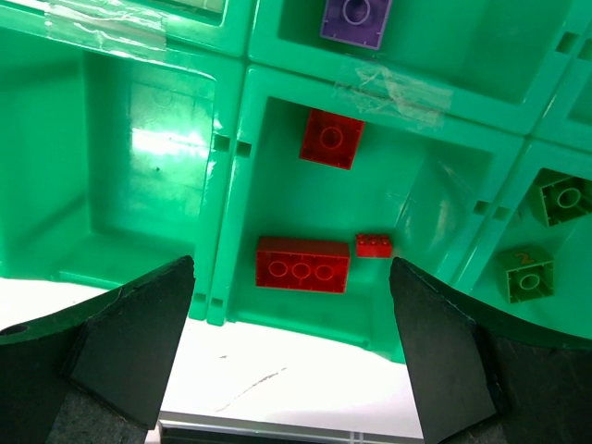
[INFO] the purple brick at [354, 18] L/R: Right.
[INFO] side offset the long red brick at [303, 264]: 0.2 in to the right.
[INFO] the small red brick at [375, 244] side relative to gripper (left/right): Right.
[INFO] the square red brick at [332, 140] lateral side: Right.
